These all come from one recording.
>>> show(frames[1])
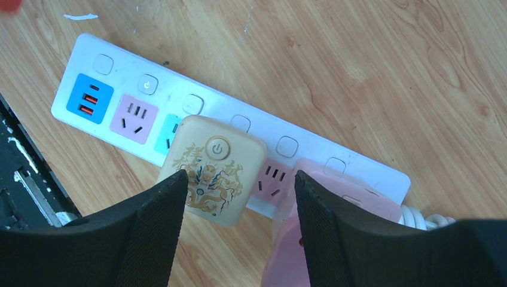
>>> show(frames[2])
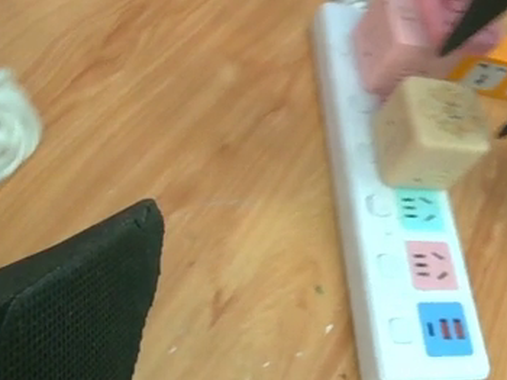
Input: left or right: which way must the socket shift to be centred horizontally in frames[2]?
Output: left
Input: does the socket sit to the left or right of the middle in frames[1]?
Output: left
